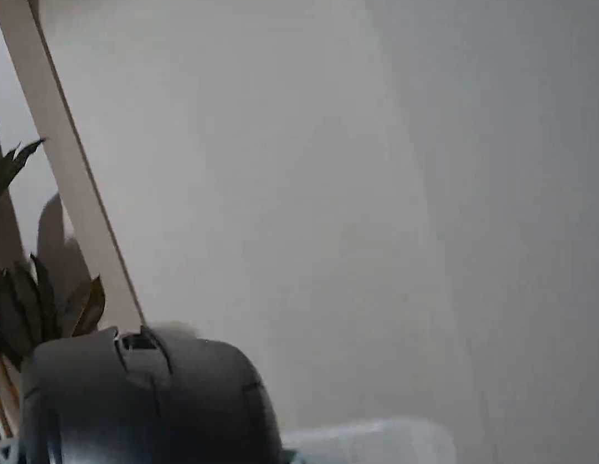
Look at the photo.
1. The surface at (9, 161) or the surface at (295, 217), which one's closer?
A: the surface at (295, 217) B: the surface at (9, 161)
B
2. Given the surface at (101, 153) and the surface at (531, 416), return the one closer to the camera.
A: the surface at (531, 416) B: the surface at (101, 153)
A
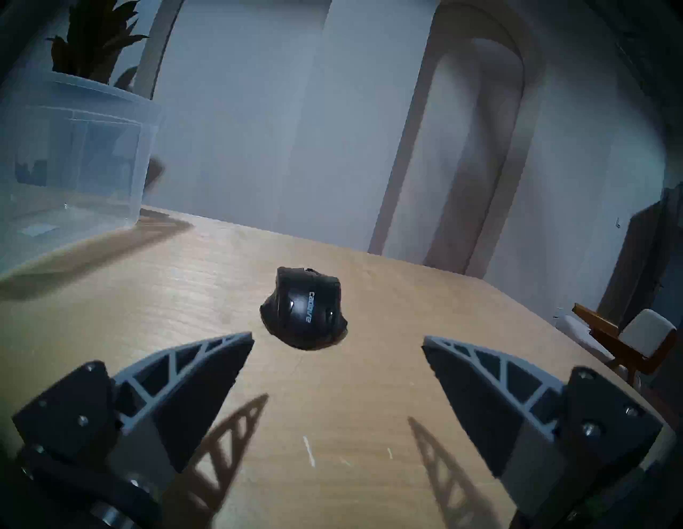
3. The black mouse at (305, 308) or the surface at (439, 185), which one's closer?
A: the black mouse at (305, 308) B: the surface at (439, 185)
A
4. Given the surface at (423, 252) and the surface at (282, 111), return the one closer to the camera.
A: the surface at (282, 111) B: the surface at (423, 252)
A
